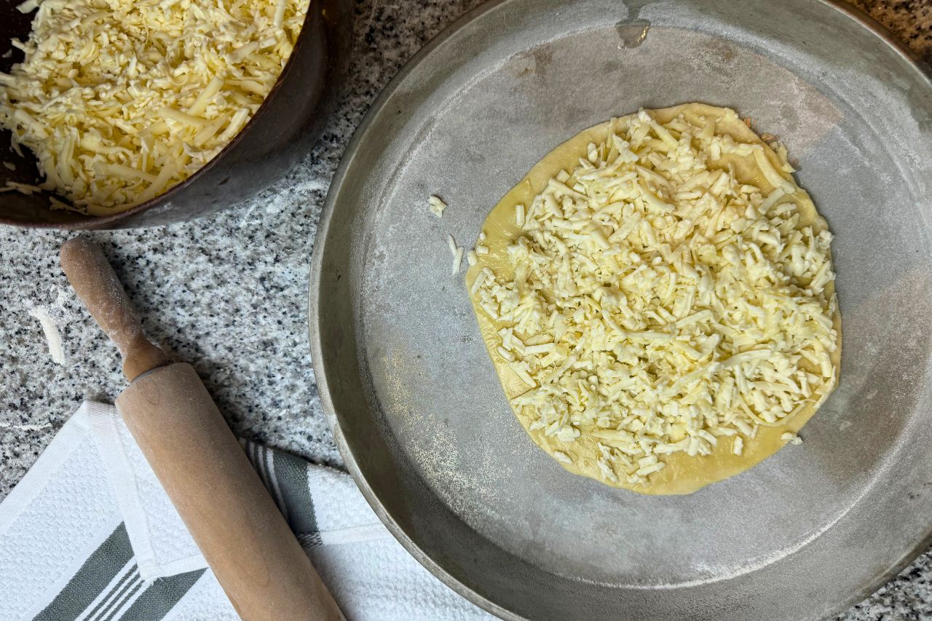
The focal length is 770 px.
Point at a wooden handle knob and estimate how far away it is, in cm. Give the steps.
Position in the image: (109, 306)
Edge pixels: (70, 241), (148, 369)
Span in pixels = sqrt((148 - 70)^2 + (369 - 241)^2) = 150 px
Real span: about 9.3 cm
Distance = focal length * real span / span in pixels = 770 * 9.3 / 150 = 47.7 cm
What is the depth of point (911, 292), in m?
0.44
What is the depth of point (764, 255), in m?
0.42
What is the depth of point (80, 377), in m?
0.52
